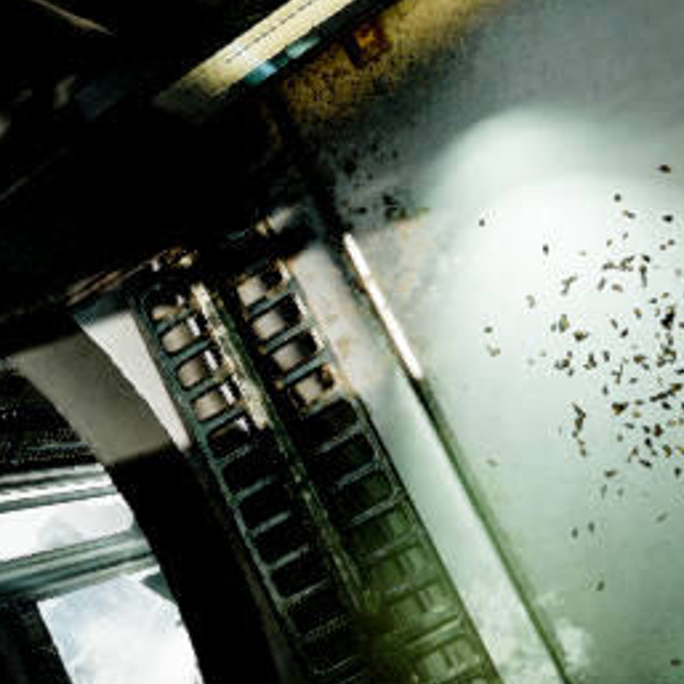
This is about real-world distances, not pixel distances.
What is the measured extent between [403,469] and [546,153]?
1.04 metres

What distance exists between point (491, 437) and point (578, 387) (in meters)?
0.31

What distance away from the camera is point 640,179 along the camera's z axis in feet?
7.69

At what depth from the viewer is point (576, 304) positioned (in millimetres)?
2404

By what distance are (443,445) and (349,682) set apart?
2.62ft

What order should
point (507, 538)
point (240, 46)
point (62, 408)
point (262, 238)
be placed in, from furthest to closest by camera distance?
point (62, 408)
point (262, 238)
point (240, 46)
point (507, 538)

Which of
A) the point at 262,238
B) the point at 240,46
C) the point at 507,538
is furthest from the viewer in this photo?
the point at 262,238

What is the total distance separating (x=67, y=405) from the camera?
122 inches

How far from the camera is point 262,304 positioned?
2.85 meters

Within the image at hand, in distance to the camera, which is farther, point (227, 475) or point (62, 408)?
point (62, 408)

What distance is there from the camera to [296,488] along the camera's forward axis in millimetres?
2761

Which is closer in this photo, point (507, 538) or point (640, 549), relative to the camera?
point (640, 549)

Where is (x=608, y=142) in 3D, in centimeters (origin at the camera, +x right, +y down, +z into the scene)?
(77, -58, 239)

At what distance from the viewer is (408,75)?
8.76ft

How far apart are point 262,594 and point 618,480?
3.89 ft

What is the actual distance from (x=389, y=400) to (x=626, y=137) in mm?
1047

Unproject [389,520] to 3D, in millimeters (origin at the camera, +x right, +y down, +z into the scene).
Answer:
(158, 552, 2622)

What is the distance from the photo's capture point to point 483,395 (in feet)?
8.24

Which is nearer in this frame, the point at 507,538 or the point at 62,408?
the point at 507,538

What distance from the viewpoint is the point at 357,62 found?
2.75 meters

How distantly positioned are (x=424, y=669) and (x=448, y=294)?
114 cm

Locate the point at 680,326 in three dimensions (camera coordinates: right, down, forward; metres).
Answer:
(0.91, -0.04, 2.17)

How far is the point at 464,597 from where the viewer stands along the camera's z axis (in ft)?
8.11
